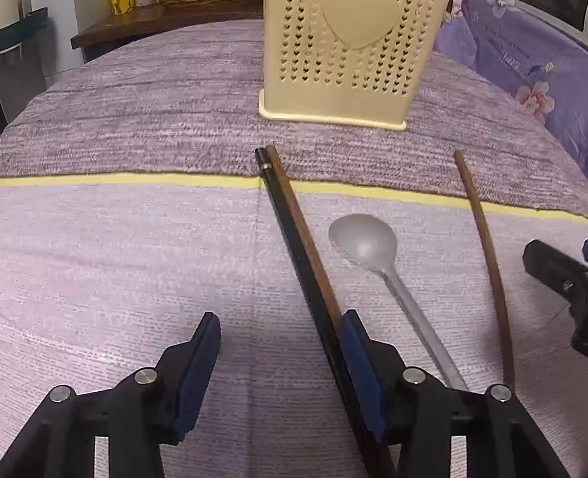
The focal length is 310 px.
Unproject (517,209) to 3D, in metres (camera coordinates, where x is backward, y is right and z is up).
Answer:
(-0.208, 0.190, 0.025)

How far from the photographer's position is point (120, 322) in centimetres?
12.2

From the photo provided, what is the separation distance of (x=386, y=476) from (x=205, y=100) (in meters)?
0.30

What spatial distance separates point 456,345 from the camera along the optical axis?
0.13 meters

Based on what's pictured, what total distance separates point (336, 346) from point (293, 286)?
1.42 inches

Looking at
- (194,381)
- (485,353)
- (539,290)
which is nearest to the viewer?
(194,381)

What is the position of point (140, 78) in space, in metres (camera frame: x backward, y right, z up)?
(-0.286, -0.176, 0.187)

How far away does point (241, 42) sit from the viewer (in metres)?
0.38

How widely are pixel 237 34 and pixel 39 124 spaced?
34.2 centimetres

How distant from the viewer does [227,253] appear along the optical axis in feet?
0.50

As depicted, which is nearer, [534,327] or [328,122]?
[534,327]

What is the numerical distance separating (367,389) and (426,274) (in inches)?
3.69

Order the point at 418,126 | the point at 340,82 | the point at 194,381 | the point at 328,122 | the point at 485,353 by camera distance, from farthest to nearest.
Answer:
the point at 418,126, the point at 328,122, the point at 340,82, the point at 485,353, the point at 194,381

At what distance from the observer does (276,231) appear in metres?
0.17

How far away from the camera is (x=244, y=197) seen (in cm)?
17.9

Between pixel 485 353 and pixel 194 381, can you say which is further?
pixel 485 353

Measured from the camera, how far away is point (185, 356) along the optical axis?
3.37 inches

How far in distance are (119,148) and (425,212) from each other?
22.7cm

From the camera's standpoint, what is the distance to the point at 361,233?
0.17m

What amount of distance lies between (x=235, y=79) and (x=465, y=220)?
0.26 meters

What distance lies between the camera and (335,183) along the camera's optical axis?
0.20 m

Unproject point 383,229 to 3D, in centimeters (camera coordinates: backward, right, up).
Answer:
(-16.9, 5.1, 0.6)
